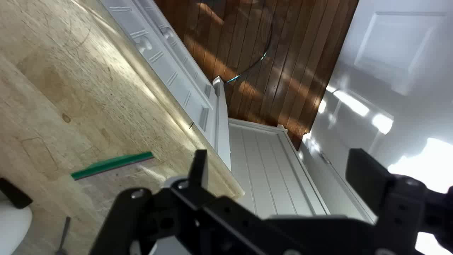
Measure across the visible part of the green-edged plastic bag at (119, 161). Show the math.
Physical span ≈ 16.9 cm
Endpoints: (70, 175), (151, 152)
Span in pixels = sqrt((151 - 70)^2 + (175 - 152)^2) = 84 px
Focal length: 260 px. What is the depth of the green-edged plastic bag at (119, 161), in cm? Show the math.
Distance = focal length * physical span / span in pixels = 260 * 16.9 / 84 = 52.3 cm
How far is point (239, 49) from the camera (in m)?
1.37
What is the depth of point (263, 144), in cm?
125.3
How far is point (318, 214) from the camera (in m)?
0.84
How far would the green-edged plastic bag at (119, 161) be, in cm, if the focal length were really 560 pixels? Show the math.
Distance = focal length * physical span / span in pixels = 560 * 16.9 / 84 = 112.7 cm
